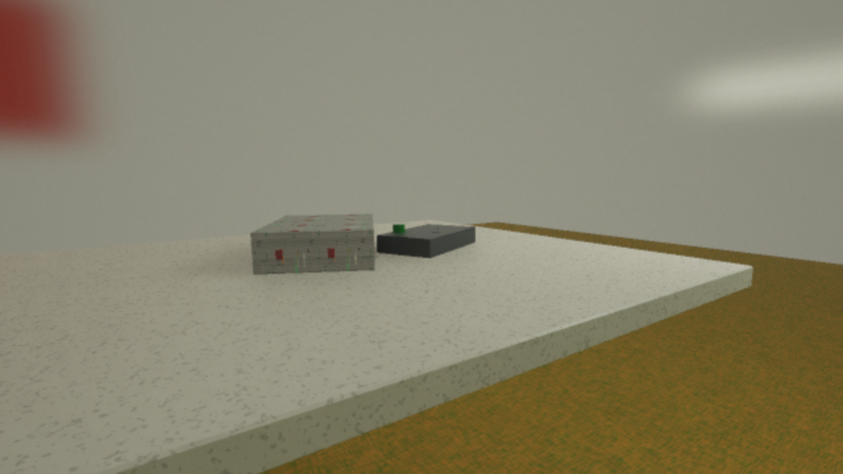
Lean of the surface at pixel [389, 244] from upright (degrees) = 0
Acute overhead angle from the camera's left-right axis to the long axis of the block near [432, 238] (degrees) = 59
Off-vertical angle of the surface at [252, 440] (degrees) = 0
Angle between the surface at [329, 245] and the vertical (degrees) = 0
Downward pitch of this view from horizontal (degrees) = 8
